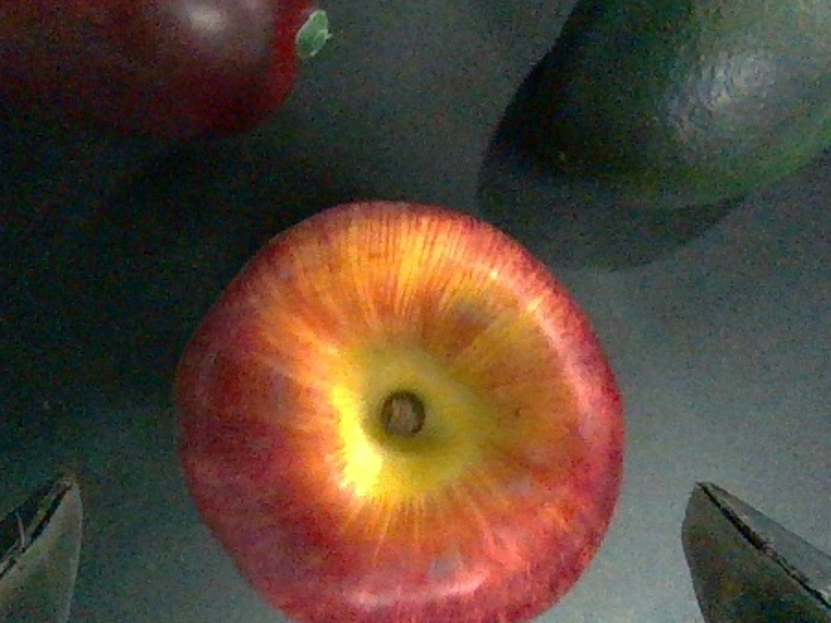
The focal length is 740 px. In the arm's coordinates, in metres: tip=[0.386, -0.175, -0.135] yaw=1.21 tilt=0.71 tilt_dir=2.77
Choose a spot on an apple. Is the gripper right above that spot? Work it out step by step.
Apple: at (400, 410)
Spot straight below the gripper: (374, 504)
Offset right in the picture ≈ 0.004 m
Offset up in the picture ≈ 0.014 m
Picture right, in the arm's axes = (cos(yaw), sin(yaw)) = (cos(1.21), sin(1.21)) = (0.353, 0.936)
Picture up, in the arm's axes = (-sin(yaw), cos(yaw)) = (-0.936, 0.353)
Move = offset right × picture right + offset up × picture up = 0.004 × (0.353, 0.936) + 0.014 × (-0.936, 0.353) = (-0.012, 0.009) m
Target = tip + move = (0.386, -0.175) + (-0.012, 0.009) = (0.374, -0.166) m
Distance to move = √((-0.012)² + 0.009²) = 0.015 m
Lined up (within 0.02 m)? 0.015 < 0.02, so yes
